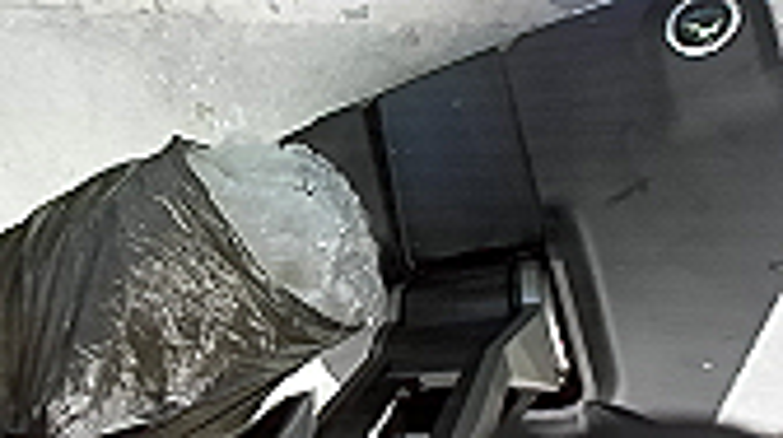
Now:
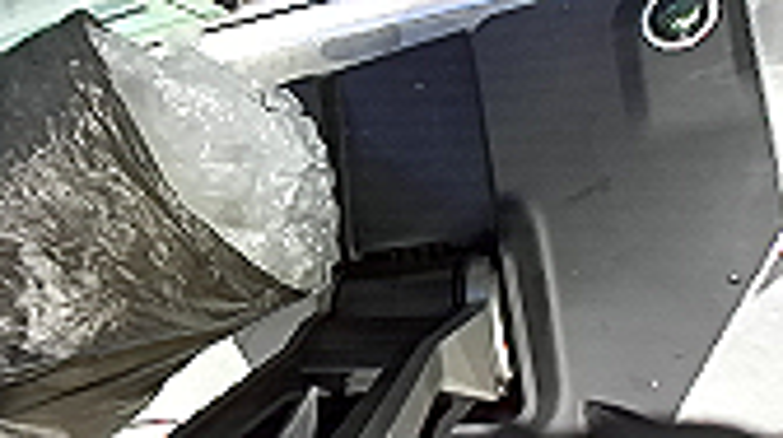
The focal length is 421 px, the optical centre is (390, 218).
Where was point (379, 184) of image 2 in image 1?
[428, 197]
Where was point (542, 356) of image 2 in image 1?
[597, 346]
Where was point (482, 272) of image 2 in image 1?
[534, 276]
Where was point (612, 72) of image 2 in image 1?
[642, 79]
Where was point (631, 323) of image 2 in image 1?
[679, 311]
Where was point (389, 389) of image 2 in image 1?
[469, 390]
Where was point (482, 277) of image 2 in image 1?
[534, 280]
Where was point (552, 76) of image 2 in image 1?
[583, 88]
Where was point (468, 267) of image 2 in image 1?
[520, 272]
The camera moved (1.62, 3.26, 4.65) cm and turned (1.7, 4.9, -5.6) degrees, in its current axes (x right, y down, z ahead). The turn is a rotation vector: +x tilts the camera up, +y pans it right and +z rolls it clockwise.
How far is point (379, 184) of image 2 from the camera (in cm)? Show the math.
Match in image 1: (428, 197)
Lens distortion: small
With the camera's turn undone = (428, 197) rotated by (-1.7, -4.9, 5.6) degrees = (393, 212)
Parallax in y = 212 − 184 = 28 px
Pixels from centre = 212 − 218 = -6 px
Depth = (focal length × move down − pixels from centre × move ahead) ÷ parallax = (421 × 3.26 − (-6) × 4.65) ÷ 28 = (1372.46 − (-27.9)) ÷ 28 = 1400.36 ÷ 28 = 50.0 cm
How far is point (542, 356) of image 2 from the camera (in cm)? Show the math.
Match in image 1: (597, 346)
Lens distortion: small
With the camera's turn undone = (597, 346) rotated by (-1.7, -4.9, 5.6) degrees = (542, 372)
Parallax in y = 372 − 356 = 16 px
Pixels from centre = 372 − 218 = 154 px
Depth = (focal length × move down − pixels from centre × move ahead) ÷ parallax = (421 × 3.26 − 154 × 4.65) ÷ 16 = (1372.46 − 716.1) ÷ 16 = 656.36 ÷ 16 = 41.0 cm
